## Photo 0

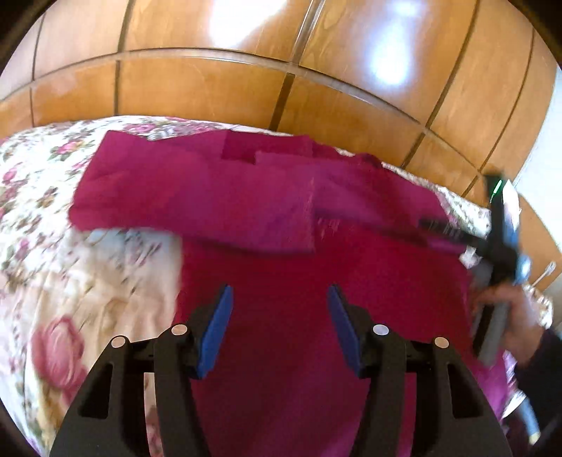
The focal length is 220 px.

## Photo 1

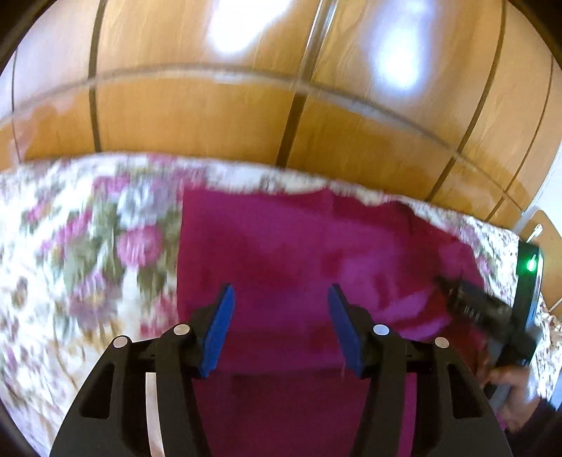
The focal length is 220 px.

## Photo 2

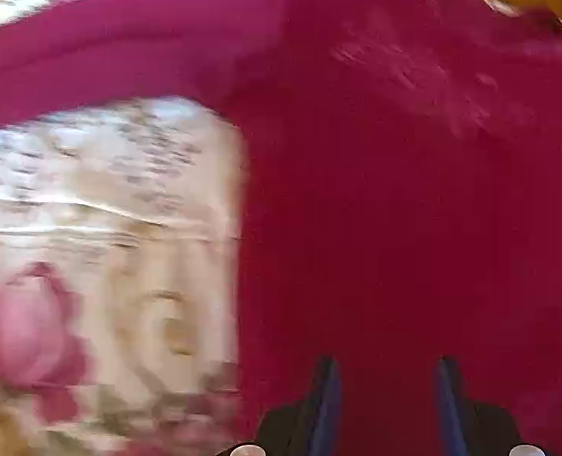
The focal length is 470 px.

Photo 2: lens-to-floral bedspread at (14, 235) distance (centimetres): 19.6
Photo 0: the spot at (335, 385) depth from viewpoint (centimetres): 11.9
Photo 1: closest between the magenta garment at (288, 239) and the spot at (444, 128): magenta garment at (288, 239)
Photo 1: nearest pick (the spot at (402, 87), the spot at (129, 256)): spot at (129, 256)
